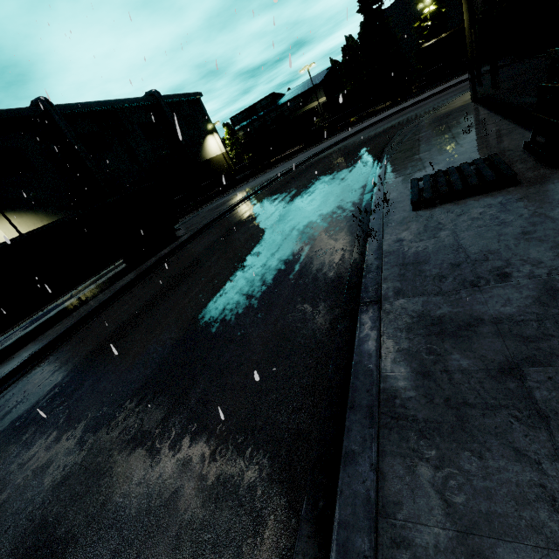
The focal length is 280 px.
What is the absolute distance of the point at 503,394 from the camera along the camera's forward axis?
8.23 ft

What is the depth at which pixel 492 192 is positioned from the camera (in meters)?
5.79

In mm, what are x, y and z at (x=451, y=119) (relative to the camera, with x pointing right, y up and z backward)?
(8606, 8037, -14016)

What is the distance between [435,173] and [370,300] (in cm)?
526

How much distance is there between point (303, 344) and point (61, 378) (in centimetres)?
717

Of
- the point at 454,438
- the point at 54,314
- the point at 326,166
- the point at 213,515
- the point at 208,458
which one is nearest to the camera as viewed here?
the point at 454,438

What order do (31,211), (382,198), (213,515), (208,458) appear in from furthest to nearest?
(31,211) → (382,198) → (208,458) → (213,515)

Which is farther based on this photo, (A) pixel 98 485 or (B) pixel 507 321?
(A) pixel 98 485

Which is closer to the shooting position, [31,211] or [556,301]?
[556,301]

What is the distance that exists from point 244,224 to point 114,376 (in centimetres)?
1006

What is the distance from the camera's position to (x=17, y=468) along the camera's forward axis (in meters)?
5.02

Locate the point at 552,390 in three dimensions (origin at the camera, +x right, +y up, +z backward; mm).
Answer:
(2319, -946, -2375)

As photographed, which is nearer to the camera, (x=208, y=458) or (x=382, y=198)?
(x=208, y=458)

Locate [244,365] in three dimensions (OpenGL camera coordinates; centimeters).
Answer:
(-61, -148, -482)

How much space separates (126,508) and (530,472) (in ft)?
13.8

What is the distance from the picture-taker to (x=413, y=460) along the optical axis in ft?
7.76

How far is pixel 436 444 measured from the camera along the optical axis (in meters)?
2.40

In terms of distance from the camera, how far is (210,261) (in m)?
11.3

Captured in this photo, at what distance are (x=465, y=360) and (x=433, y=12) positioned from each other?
55.3m

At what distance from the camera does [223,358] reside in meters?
5.25

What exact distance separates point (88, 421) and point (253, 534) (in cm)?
436

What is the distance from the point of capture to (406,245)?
5406 millimetres

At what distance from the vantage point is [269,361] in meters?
4.64
